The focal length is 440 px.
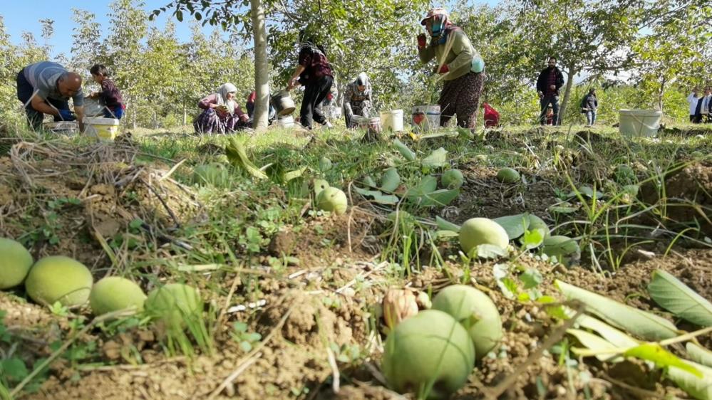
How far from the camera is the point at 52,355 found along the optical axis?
38.5 inches

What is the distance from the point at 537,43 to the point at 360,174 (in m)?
13.9

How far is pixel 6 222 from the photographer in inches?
61.9

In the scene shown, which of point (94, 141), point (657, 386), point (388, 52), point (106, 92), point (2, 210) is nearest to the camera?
point (657, 386)

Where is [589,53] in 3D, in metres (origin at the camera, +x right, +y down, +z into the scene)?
(7.43, -4.69, 13.92)

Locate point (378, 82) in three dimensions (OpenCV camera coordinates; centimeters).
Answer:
(102, -526, 1947)

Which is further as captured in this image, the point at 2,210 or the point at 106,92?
the point at 106,92

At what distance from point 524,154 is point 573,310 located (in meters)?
2.02

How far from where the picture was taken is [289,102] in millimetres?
8195

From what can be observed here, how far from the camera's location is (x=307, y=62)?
25.1 feet

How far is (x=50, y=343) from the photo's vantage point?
104cm

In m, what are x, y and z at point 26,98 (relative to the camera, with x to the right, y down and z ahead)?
(-4.51, -1.39, 5.98)

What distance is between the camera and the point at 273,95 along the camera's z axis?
28.9 feet

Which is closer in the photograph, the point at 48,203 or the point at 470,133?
the point at 48,203

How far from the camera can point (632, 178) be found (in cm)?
246

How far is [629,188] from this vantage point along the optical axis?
2084 mm

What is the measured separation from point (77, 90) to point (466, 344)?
6509mm

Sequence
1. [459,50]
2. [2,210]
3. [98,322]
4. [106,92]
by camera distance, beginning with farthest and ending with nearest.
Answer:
[106,92], [459,50], [2,210], [98,322]

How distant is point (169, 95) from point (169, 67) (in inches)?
199

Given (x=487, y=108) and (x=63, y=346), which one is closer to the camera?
(x=63, y=346)

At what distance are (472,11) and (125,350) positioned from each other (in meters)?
31.8

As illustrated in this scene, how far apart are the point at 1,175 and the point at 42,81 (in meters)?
4.75

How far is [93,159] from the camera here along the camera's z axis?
2.10 m
